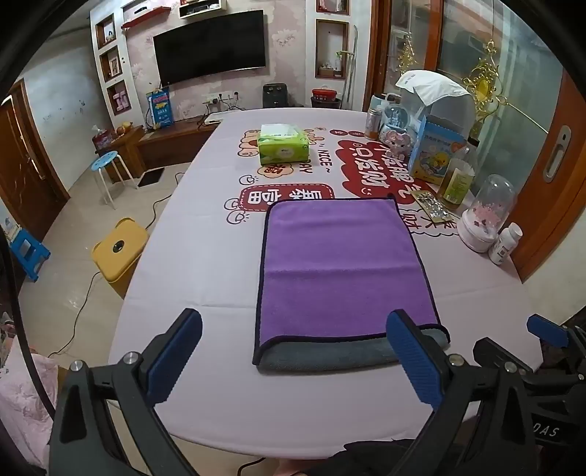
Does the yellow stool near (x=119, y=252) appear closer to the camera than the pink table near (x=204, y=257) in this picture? No.
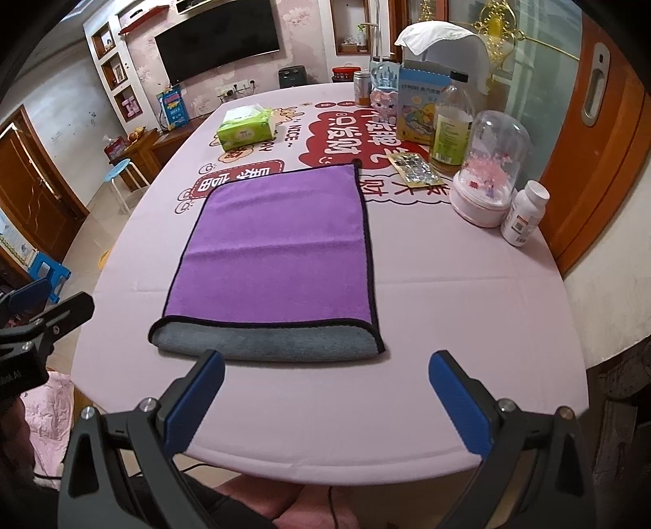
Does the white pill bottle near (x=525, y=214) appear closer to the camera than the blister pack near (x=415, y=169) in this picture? Yes.
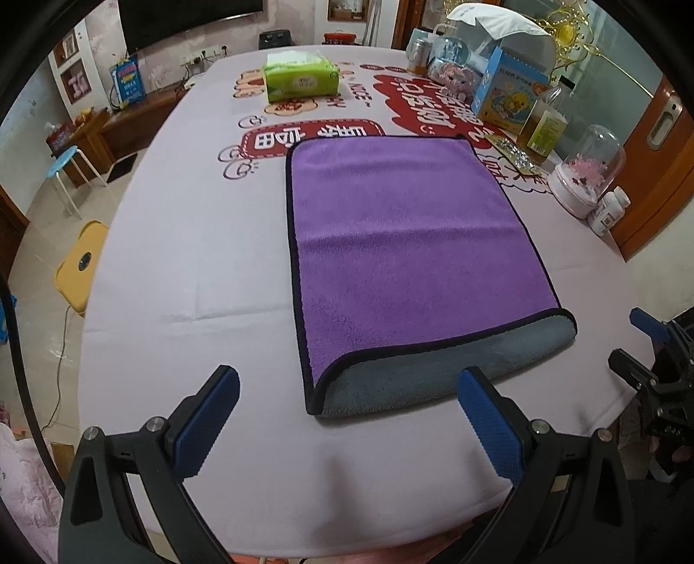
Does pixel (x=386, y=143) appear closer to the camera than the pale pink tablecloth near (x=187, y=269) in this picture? No.
